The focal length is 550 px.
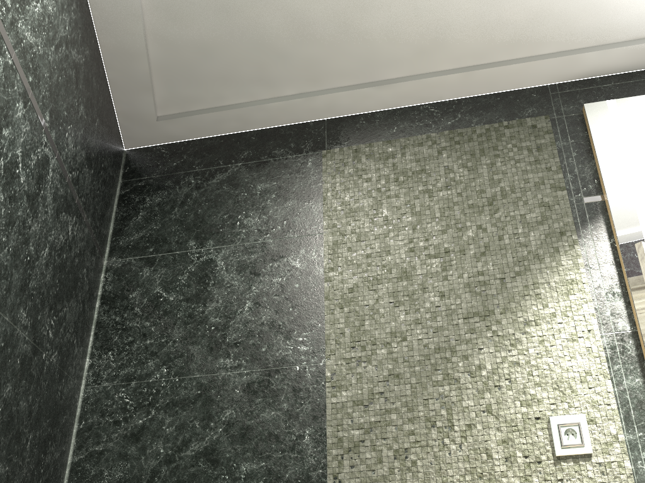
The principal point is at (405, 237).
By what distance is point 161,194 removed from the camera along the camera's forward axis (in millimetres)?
2612

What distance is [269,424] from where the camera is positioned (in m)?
2.08

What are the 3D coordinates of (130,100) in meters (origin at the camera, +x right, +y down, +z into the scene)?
(-1.22, -0.61, 2.44)

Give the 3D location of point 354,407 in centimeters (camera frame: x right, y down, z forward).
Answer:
(-19, 63, 205)

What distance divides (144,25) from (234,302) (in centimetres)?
114

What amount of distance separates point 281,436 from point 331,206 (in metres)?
0.97

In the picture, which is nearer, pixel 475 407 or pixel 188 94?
pixel 475 407

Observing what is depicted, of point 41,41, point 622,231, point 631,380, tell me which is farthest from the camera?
point 622,231

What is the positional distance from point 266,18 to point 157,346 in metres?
1.40

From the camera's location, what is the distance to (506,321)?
210 centimetres

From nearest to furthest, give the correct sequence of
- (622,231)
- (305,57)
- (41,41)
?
(41,41), (622,231), (305,57)

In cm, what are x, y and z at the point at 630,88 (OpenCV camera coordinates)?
(100, -66, 244)

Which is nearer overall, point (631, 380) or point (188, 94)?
point (631, 380)

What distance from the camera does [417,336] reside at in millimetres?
2129

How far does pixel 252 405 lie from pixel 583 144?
1731mm

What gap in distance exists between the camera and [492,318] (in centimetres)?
211

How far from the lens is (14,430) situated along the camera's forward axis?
61.1 inches

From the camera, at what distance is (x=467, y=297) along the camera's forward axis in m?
2.16

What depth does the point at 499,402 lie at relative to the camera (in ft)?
6.49

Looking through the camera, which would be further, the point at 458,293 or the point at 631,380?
the point at 458,293

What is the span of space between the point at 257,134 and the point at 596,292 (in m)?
1.71

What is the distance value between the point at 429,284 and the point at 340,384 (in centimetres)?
52

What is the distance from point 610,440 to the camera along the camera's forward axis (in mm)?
1871
